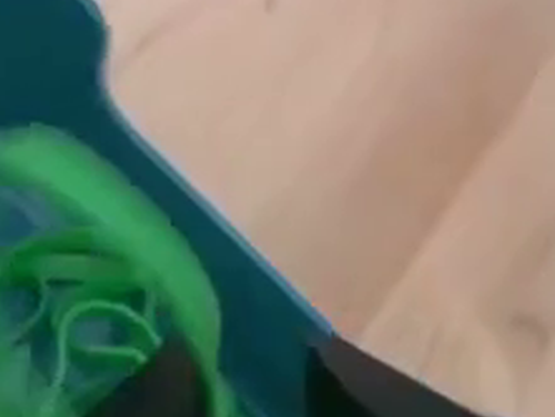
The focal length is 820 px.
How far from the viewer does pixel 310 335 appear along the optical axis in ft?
0.546

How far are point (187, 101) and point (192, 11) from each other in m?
0.030

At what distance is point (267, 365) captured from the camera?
0.177 m

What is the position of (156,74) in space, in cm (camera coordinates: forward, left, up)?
(21.7, 3.3, 3.6)

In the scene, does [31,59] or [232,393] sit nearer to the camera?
[31,59]

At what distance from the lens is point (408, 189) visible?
240 mm

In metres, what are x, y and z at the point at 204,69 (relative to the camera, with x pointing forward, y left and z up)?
(0.225, 0.021, 0.038)

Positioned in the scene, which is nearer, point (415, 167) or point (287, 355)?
point (287, 355)

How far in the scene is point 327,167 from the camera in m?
0.231

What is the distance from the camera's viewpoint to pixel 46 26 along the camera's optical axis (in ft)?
0.489

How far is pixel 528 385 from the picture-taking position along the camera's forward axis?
0.232 m

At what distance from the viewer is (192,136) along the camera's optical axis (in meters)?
0.214

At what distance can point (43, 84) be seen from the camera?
160 millimetres

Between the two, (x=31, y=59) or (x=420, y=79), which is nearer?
(x=31, y=59)

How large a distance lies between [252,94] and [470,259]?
0.257 ft

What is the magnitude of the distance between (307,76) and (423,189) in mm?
47

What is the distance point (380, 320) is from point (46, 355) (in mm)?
93
